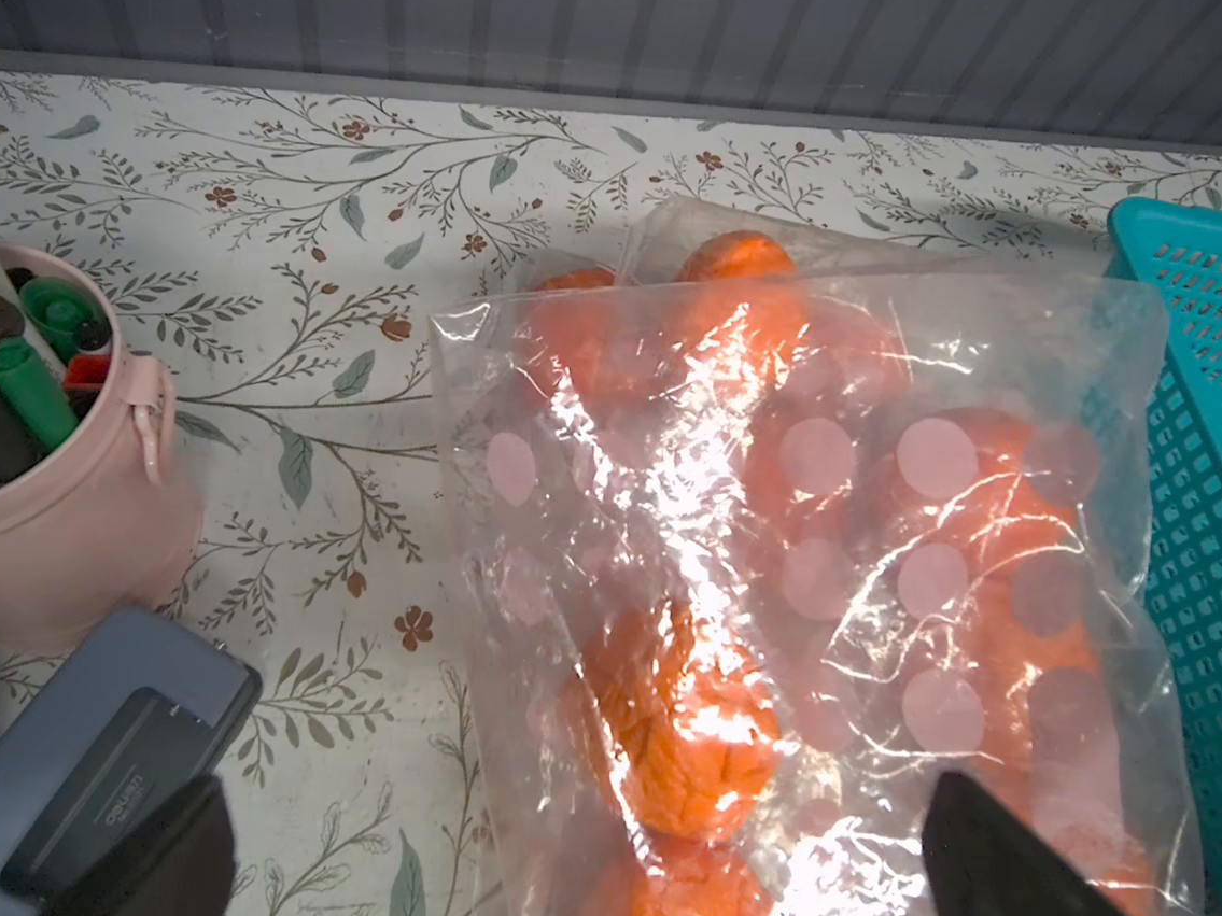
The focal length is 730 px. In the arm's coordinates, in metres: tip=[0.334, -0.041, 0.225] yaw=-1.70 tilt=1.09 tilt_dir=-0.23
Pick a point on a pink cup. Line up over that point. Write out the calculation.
Pink cup: pixel (75, 540)
Spot straight below the gripper: (467, 895)
Gap right in the image ≈ -0.136 m
Gap up in the image ≈ 0.084 m
Image right, in the arm's axes = (cos(yaw), sin(yaw)) = (cos(-1.70), sin(-1.70)) = (-0.129, -0.992)
Image up, in the arm's axes = (-sin(yaw), cos(yaw)) = (0.992, -0.129)
Move = gap right · image right + gap up · image up = -0.136 · (-0.129, -0.992) + 0.084 · (0.992, -0.129) = (0.101, 0.124) m
New position = tip + move = (0.334, -0.041) + (0.101, 0.124) = (0.435, 0.083) m
Length of the move = √(0.101² + 0.124²) = 0.160 m
Already lined up (within 0.02 m)? 0.160 ≥ 0.02, so no
